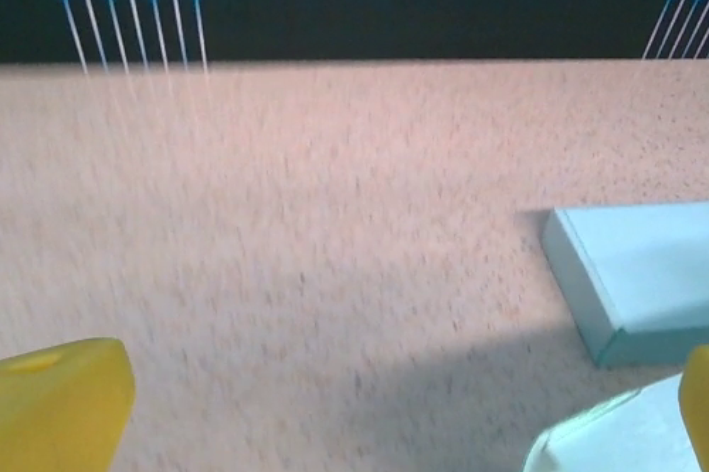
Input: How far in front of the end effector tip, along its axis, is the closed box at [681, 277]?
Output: Roughly 22.4 cm.
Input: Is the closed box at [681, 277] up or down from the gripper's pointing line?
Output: Down.
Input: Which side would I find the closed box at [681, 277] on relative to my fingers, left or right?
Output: Right.
